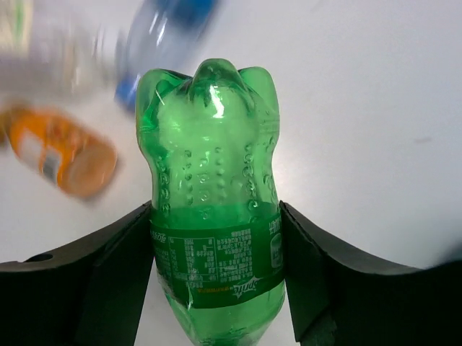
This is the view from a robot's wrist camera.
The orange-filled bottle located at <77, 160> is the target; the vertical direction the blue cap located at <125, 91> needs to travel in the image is down.
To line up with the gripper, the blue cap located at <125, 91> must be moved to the right in this image.
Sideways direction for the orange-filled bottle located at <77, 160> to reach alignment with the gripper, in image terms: right.
